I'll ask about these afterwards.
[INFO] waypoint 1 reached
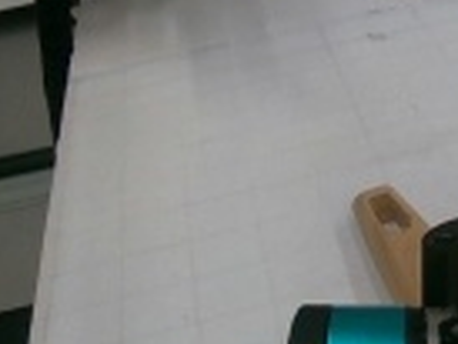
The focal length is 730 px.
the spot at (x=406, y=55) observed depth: 32.8 centimeters
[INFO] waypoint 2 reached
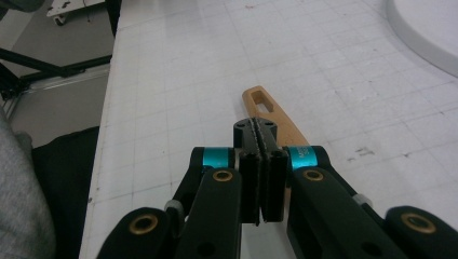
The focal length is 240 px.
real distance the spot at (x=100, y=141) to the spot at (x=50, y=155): 14.8 centimeters
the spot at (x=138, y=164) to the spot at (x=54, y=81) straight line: 149.8 centimeters
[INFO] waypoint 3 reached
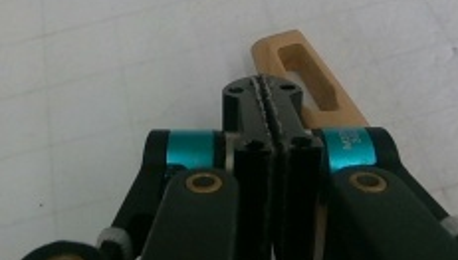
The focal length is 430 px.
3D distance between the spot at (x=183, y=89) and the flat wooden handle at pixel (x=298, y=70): 3.5 centimeters
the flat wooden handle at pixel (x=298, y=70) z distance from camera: 10.7 centimeters
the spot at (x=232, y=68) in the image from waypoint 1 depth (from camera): 35.4 centimeters
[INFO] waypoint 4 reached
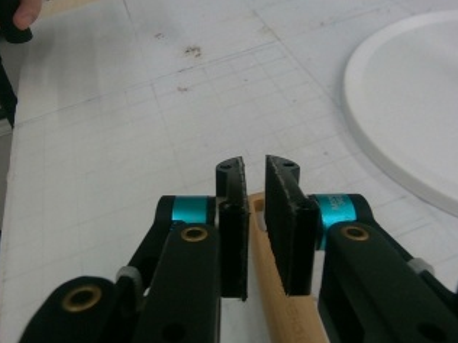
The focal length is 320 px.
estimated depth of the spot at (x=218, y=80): 26.8 centimeters
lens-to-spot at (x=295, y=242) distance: 7.6 centimeters
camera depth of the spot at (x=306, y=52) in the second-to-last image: 10.1 centimeters
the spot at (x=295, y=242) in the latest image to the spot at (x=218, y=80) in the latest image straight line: 21.6 centimeters
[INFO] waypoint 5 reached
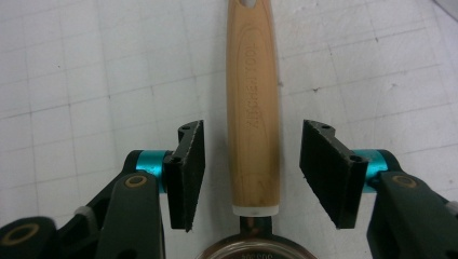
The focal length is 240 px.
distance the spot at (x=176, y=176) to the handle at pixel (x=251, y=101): 4.8 centimeters
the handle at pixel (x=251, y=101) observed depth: 10.1 centimeters
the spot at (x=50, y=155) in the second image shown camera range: 26.2 centimeters
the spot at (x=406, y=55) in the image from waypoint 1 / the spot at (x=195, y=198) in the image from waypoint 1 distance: 12.3 centimeters
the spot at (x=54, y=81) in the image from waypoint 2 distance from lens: 129.9 centimeters
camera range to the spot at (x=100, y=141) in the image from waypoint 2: 16.5 centimeters
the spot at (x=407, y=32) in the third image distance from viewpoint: 12.7 centimeters
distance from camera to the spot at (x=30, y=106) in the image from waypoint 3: 12.6 centimeters
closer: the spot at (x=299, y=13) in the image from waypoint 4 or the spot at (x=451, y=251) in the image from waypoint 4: the spot at (x=451, y=251) in the image from waypoint 4
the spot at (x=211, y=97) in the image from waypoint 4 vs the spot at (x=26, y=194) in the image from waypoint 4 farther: the spot at (x=211, y=97) in the image from waypoint 4
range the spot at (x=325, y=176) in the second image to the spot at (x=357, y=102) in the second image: 10.4 centimeters
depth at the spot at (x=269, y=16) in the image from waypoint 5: 11.0 centimeters
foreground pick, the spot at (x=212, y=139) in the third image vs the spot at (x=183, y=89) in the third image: the spot at (x=212, y=139) in the third image
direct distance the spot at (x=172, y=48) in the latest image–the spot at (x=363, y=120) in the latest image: 10.4 centimeters
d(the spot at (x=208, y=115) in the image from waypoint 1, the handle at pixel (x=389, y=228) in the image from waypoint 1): 11.6 centimeters
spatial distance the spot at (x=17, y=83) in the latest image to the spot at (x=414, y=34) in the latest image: 21.4 centimeters
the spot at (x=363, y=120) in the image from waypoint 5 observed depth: 11.3 centimeters
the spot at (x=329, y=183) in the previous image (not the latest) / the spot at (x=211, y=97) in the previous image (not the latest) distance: 11.9 centimeters
